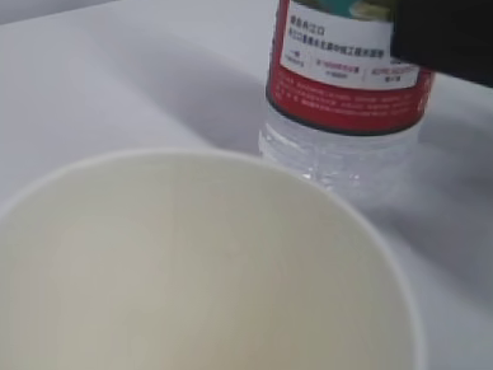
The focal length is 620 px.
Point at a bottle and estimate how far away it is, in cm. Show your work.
Location: (346, 108)
Edge pixels: (271, 57), (432, 80)
Apparent size = sqrt((432 - 271)^2 + (80 - 57)^2) = 163 px
Actual size ≈ 5.6 cm
Distance from the camera = focal length * actual size / apparent size = 620 * 5.6 / 163 = 21.3 cm
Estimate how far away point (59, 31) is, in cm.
40.3
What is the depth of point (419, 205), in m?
0.24
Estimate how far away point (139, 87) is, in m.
0.33
